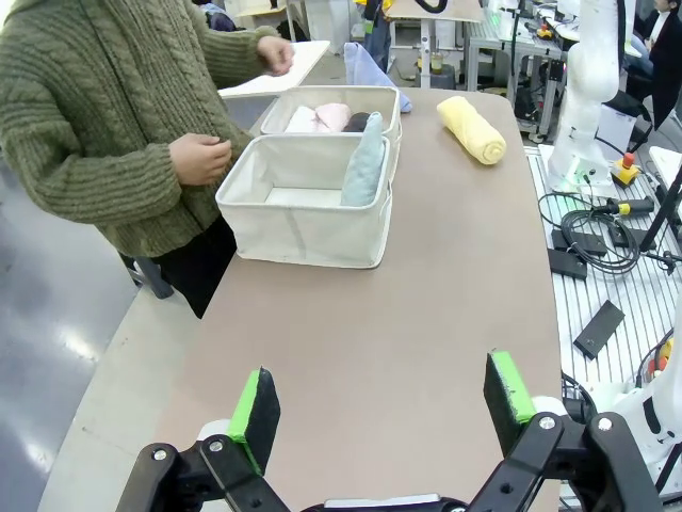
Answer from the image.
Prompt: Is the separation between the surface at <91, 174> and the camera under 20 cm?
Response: no

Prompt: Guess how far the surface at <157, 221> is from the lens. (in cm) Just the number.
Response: 69.5

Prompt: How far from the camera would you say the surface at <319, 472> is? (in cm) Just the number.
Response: 46.2

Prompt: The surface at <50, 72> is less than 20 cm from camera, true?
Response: no

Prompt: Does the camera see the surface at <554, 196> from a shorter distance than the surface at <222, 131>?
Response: no

